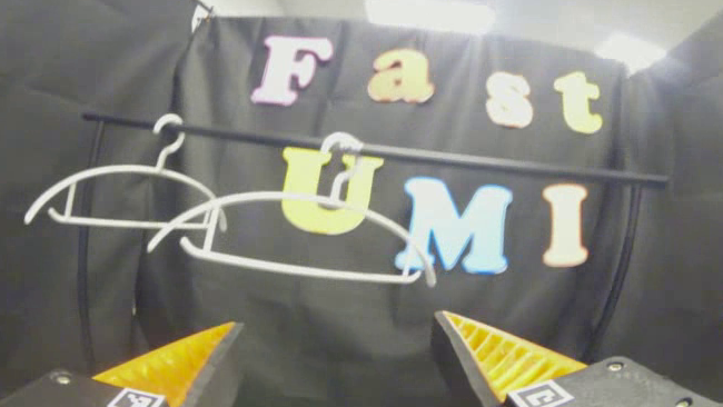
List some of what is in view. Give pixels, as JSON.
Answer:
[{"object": "square tags", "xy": [136, 403]}]

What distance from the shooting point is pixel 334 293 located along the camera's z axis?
1053mm

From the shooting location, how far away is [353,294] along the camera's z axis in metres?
1.050

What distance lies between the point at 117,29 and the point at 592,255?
191.7cm

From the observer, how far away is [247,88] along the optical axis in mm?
1203

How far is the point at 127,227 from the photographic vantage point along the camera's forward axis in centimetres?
107.5

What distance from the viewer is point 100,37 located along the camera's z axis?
857mm

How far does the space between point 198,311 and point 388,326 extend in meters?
0.621

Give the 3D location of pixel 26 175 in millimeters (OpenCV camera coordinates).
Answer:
(-954, -34, 678)

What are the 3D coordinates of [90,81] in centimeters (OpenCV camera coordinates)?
(-90.7, -42.3, 86.6)

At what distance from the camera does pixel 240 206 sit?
111.9 cm

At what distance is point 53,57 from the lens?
0.696 meters

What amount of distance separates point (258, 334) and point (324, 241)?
410 millimetres

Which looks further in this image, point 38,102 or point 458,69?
point 458,69

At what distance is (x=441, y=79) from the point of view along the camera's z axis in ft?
3.832

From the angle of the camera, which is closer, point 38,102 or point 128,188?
point 38,102

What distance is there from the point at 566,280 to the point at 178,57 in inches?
69.55
